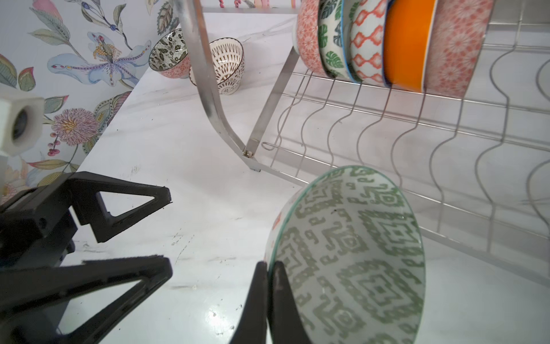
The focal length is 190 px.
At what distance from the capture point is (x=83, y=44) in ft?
1.482

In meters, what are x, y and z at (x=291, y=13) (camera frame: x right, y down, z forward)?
(0.060, -0.346, 0.475)

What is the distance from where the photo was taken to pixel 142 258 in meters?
0.114

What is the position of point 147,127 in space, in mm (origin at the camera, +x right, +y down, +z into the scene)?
(-274, -75, 439)

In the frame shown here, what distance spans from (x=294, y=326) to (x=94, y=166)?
0.565 metres

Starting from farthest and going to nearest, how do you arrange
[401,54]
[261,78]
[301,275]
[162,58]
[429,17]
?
[162,58] > [261,78] > [401,54] > [429,17] > [301,275]

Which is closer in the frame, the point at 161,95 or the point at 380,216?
the point at 380,216

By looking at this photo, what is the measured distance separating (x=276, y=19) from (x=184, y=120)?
0.989ft

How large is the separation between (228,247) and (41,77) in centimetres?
53.2

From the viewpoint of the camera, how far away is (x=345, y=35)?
0.717 feet

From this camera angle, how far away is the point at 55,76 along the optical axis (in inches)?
16.91

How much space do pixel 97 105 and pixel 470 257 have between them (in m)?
0.771

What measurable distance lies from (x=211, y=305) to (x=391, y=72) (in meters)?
0.362

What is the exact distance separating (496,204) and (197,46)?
345mm

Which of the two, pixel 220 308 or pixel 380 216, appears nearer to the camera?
pixel 380 216

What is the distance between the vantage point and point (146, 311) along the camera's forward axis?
28.7cm

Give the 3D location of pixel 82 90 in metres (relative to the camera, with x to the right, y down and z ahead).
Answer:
(-0.459, -0.167, 0.474)

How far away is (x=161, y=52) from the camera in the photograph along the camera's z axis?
1.498 ft

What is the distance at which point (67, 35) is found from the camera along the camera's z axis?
0.426 metres

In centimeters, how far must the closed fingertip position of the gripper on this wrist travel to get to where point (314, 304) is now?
4.0

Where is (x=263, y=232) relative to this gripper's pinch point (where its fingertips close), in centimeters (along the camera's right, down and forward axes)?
(-0.5, 4.5, 18.5)

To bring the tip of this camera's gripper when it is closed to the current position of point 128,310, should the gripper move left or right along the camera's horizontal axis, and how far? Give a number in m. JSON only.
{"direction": "left", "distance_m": 0.080}

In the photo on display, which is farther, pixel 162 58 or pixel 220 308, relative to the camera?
pixel 162 58

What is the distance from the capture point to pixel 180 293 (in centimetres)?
28.3

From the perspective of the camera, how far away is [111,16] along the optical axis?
0.478 m

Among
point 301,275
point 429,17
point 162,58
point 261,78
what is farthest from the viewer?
point 162,58

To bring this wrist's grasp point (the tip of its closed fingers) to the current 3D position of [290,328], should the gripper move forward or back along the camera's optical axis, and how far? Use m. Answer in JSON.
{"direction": "back", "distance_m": 0.037}
